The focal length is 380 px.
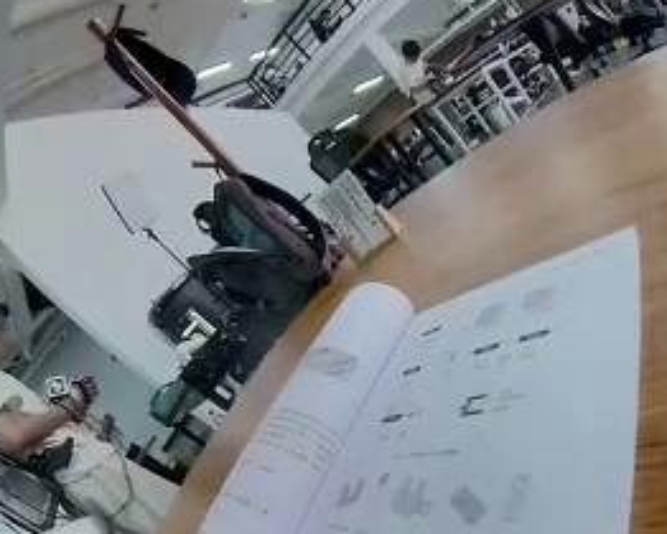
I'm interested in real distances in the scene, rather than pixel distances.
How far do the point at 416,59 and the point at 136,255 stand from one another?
14.440 feet

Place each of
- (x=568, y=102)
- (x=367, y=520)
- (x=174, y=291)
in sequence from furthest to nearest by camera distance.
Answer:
1. (x=174, y=291)
2. (x=568, y=102)
3. (x=367, y=520)

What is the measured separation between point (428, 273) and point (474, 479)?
274 millimetres

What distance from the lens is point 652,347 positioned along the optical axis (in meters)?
0.107

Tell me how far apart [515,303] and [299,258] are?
78.7 centimetres

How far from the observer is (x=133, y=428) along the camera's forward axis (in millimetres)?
2887

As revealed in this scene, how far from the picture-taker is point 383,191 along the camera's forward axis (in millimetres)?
3953

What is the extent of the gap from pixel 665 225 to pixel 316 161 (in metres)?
3.711

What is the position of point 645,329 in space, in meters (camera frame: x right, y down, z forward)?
(0.119, 0.017, 0.117)

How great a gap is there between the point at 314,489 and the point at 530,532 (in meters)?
0.144

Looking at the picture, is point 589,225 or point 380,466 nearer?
point 380,466

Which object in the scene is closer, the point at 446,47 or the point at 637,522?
the point at 637,522

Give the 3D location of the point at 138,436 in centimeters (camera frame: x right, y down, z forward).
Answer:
(-157.6, 117.1, 286.9)

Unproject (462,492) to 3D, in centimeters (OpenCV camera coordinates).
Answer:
(4.4, 8.3, 12.2)

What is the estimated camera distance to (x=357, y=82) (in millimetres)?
6026

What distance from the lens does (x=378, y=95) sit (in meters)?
6.035

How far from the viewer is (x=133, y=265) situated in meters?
3.192

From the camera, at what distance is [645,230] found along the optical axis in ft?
0.554

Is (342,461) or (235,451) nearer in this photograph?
(342,461)

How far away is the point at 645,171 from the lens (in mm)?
223

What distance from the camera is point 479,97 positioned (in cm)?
426.5

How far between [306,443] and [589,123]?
49.1cm

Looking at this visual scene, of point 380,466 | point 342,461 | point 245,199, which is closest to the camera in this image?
point 380,466
